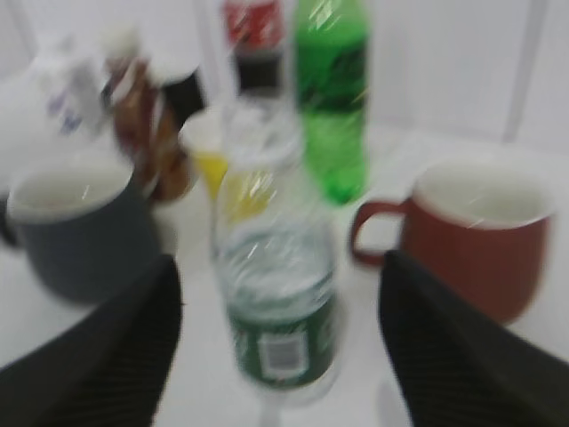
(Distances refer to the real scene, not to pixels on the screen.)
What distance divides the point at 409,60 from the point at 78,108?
392 mm

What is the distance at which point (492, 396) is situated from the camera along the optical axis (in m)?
0.06

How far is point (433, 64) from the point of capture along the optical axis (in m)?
0.47

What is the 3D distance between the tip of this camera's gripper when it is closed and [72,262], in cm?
23.0

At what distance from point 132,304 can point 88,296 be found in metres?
0.25

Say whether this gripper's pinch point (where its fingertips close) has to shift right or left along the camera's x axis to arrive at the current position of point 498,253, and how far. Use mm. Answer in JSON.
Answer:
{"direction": "right", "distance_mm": 102}

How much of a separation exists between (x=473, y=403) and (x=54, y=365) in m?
0.07

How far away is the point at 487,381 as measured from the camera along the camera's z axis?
0.218ft

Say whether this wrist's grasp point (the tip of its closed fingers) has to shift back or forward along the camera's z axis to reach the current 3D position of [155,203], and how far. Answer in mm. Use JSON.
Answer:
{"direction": "forward", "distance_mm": 291}

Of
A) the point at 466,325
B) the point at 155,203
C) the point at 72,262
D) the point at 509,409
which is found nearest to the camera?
the point at 509,409

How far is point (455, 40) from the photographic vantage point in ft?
1.45

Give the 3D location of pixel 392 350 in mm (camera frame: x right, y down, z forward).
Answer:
(27, 39, 112)

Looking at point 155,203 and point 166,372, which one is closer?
point 166,372

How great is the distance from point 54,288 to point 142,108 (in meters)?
0.16

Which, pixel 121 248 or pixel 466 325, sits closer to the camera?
pixel 466 325

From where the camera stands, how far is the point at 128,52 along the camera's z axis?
1.237 feet

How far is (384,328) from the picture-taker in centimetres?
11.8

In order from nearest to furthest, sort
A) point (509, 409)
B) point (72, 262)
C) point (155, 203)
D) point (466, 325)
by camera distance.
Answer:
1. point (509, 409)
2. point (466, 325)
3. point (72, 262)
4. point (155, 203)

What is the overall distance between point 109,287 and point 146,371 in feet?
0.79

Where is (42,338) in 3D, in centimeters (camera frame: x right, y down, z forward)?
(-16.2, 9.4, 29.3)

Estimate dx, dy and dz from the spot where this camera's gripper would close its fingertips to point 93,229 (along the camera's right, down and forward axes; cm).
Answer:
(-12.6, -0.4, 16.8)

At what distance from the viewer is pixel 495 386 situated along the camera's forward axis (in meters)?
0.06

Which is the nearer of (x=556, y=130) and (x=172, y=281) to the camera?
(x=172, y=281)

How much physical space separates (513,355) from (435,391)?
0.02 m

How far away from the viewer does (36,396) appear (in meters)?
0.06

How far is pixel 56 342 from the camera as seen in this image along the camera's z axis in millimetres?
78

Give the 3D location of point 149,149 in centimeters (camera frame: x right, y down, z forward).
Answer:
(-12.2, -4.3, 39.0)
